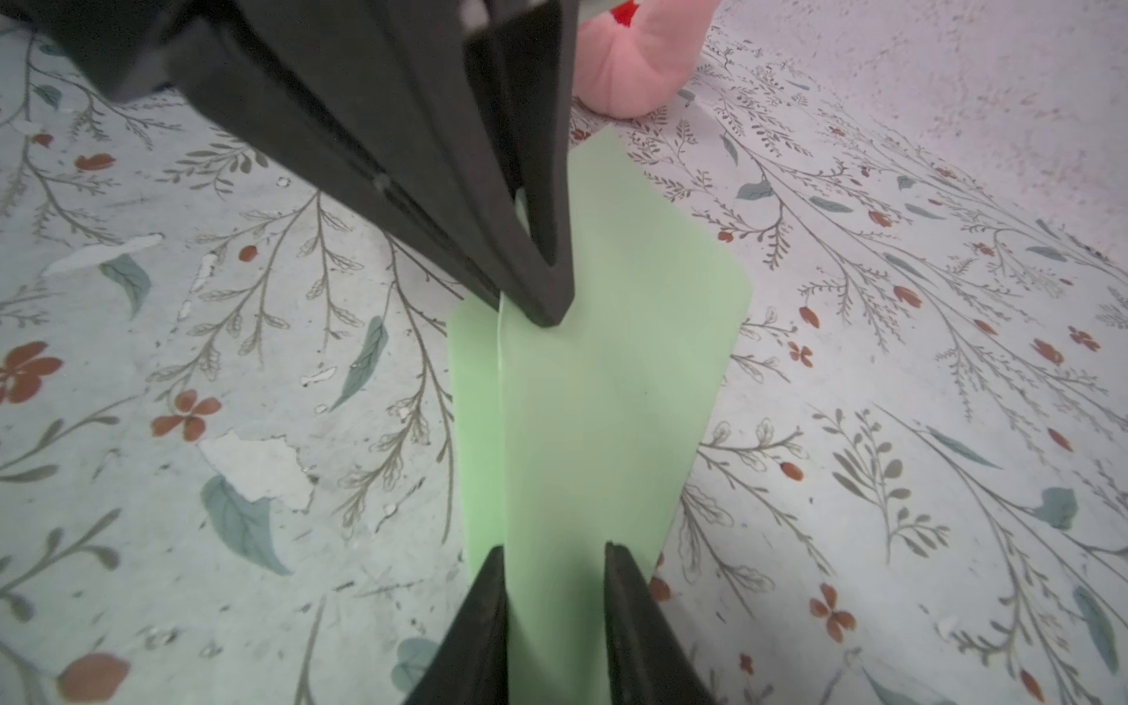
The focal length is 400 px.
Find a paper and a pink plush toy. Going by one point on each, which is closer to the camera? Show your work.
Paper: pixel (597, 503), depth ≈ 11.4 cm
Pink plush toy: pixel (636, 45), depth ≈ 22.9 cm
Compare the depths: 11.4 < 22.9
Closer: paper
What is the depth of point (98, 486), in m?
0.095
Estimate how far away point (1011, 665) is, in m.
0.112
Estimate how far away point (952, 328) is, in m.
0.202
